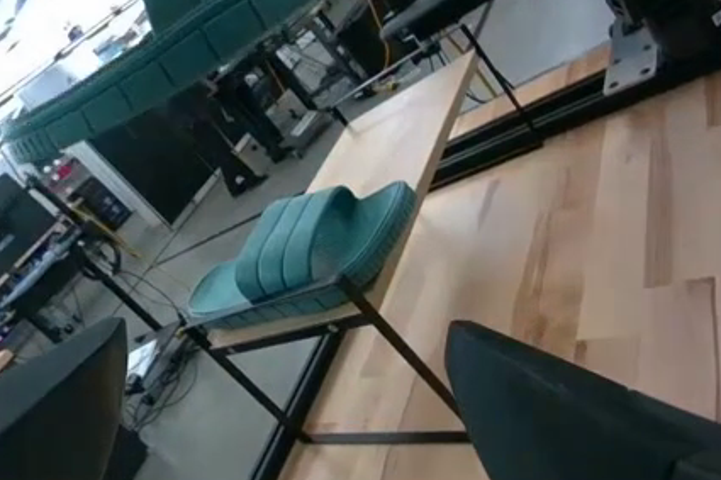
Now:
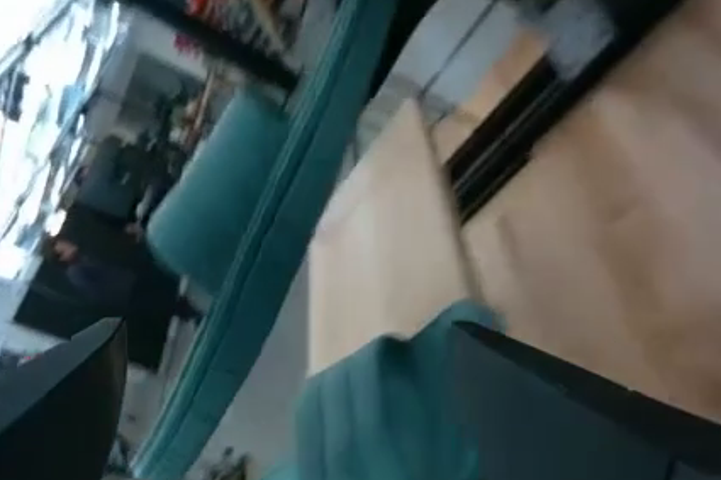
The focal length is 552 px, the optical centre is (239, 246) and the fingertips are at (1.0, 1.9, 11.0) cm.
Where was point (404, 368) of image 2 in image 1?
[347, 217]
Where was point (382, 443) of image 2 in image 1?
[304, 243]
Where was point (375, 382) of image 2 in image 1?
[320, 211]
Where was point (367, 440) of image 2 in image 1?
[296, 239]
